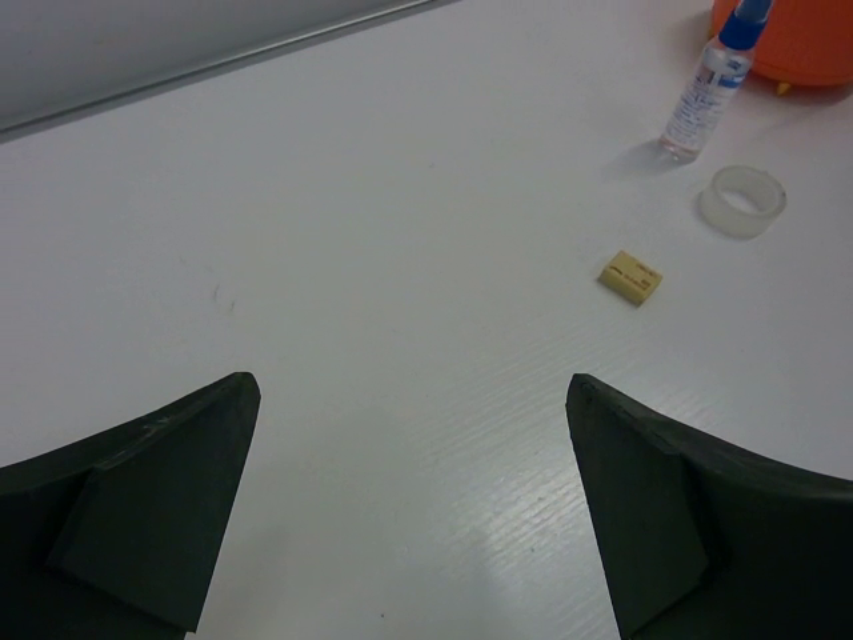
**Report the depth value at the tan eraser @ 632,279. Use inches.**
12.8 in

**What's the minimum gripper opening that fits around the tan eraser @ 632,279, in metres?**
0.032 m

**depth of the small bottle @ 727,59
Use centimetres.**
32.5 cm

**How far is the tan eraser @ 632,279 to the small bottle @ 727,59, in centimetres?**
15.2 cm

